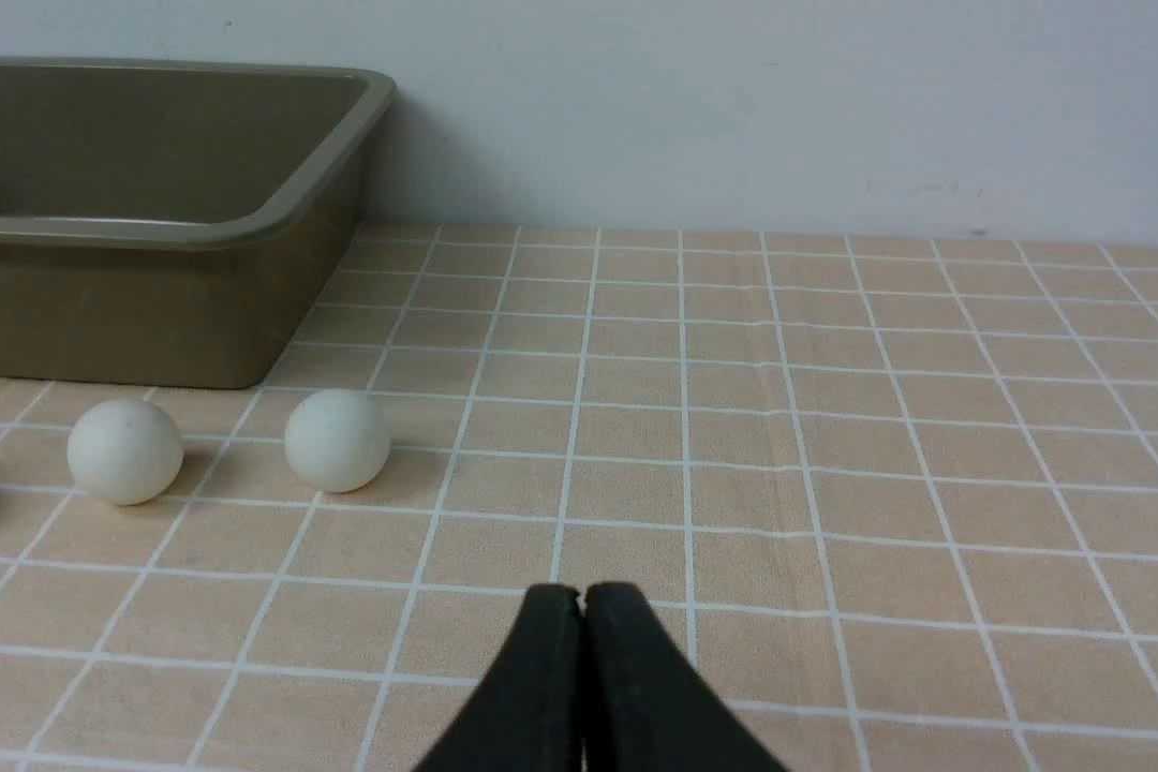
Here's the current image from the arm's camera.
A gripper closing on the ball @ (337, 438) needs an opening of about 4.0 cm.
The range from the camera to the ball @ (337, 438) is 36.4 cm.
